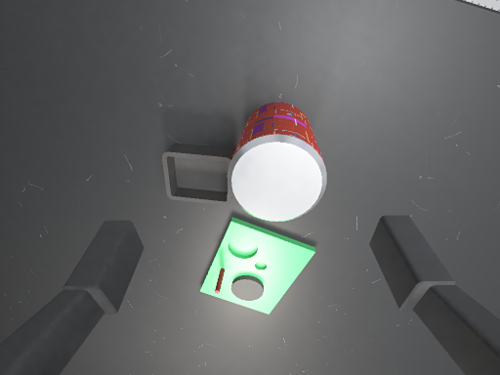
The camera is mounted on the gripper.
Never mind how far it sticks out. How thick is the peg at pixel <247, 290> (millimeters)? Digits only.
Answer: 51
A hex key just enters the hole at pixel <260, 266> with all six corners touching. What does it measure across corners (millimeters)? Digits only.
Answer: 18
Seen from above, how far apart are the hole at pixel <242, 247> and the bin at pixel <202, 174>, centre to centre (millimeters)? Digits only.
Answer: 126
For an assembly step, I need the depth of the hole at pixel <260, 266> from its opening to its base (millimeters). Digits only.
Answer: 6
